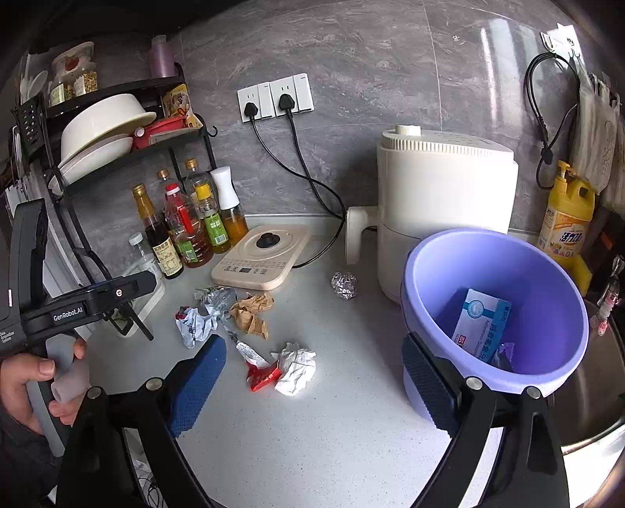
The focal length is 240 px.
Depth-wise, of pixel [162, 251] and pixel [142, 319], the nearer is pixel [142, 319].
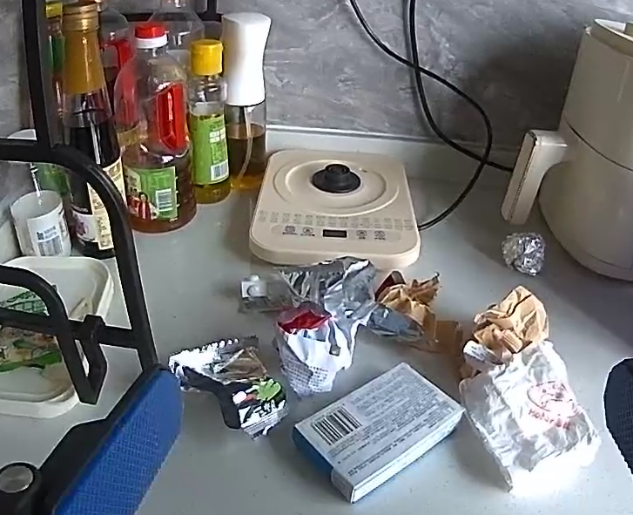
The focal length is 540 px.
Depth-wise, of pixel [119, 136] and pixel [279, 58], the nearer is pixel [119, 136].
